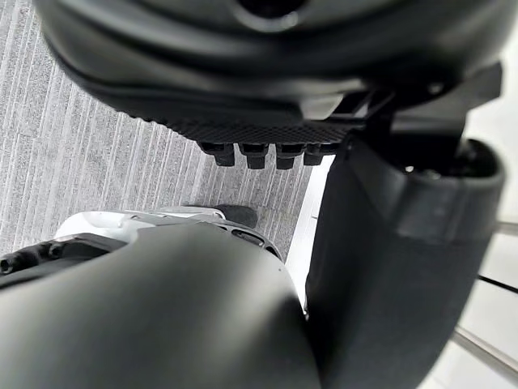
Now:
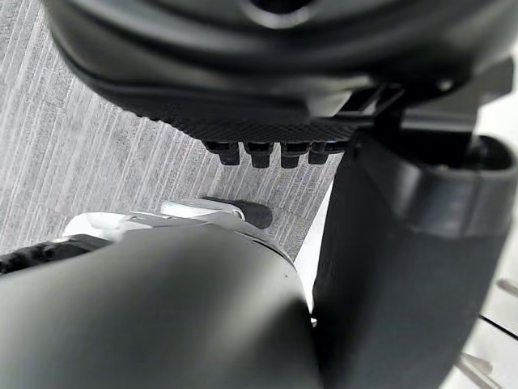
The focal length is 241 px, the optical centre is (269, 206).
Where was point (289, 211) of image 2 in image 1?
[273, 208]
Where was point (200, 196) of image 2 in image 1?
[182, 205]
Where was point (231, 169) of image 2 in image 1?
[210, 174]
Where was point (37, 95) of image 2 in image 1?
[11, 128]
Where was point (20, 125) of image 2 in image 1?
out of view
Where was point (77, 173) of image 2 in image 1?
[57, 199]
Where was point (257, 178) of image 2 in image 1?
[238, 180]
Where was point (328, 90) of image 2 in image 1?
moved
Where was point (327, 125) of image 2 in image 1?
on the gripper
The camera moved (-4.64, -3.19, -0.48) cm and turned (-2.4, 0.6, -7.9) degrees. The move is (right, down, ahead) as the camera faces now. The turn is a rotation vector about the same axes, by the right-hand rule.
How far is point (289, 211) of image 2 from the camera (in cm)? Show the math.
In image 1: (273, 208)
Lens distortion: small
With the camera's turn undone = (273, 208) rotated by (2.4, -0.6, 7.9) degrees = (271, 198)
Shift in x = 271 - 289 = -18 px
Pixels from centre = 271 - 269 = 2 px
Depth = (focal length * move right - pixels from centre * move ahead) / shift = (241 * (-4.64) - 2 * (-0.48)) / (-18) = (-1118.24 - (-0.96)) / (-18) = -1117.28 / (-18) = 62.1 cm
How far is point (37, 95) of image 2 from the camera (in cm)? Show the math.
In image 1: (11, 128)
Lens distortion: too large to triangulate
Depth by eye ~ 51.4 cm
